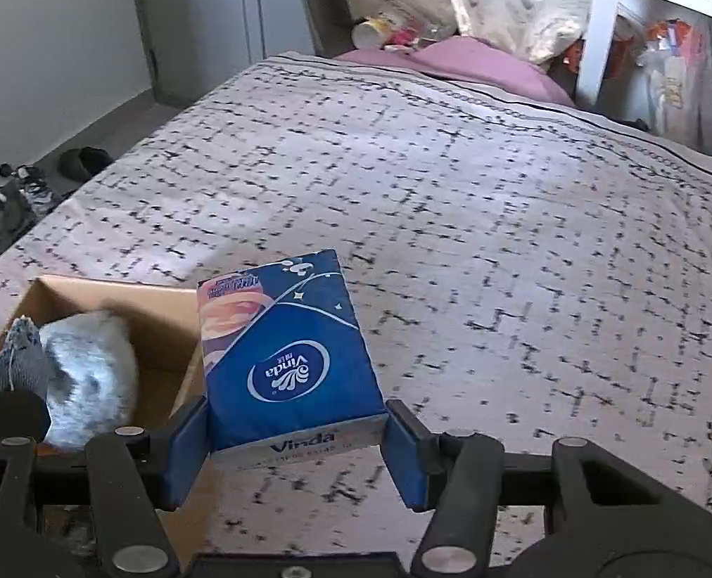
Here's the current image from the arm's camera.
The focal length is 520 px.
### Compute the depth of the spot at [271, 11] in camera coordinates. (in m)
About 1.323 metres from the camera.

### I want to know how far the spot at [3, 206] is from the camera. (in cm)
Approximately 116.4 centimetres.

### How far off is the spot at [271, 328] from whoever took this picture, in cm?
14.6 centimetres from the camera.

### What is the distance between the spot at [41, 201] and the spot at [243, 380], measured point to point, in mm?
roughly 1353 millimetres

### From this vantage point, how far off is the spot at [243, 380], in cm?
Looks like 13.5 centimetres.

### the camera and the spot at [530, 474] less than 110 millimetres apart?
Yes

